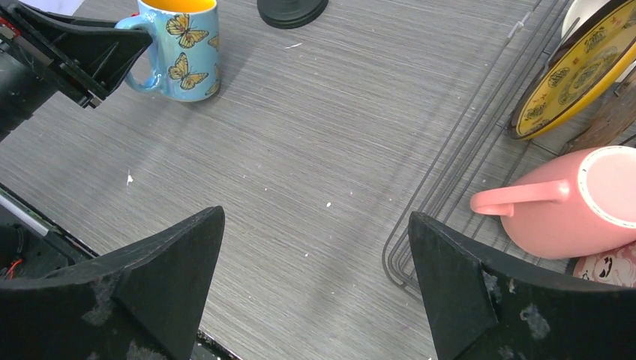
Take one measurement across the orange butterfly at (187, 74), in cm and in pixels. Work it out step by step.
Actual size ≈ 3.4 cm
Edge pixels: (175, 64), (198, 83)
Size in pixels = √((198 − 175)² + (83 − 64)²) = 30 px
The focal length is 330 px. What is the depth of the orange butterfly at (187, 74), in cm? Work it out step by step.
Distance from the camera = focal length × actual size ÷ size in pixels = 330 × 3.4 ÷ 30 = 37.4 cm
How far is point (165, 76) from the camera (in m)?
0.384
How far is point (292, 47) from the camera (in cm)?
46.0
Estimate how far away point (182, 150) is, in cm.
43.7
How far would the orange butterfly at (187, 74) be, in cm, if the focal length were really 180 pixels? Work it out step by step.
Distance from the camera = focal length × actual size ÷ size in pixels = 180 × 3.4 ÷ 30 = 20.4 cm
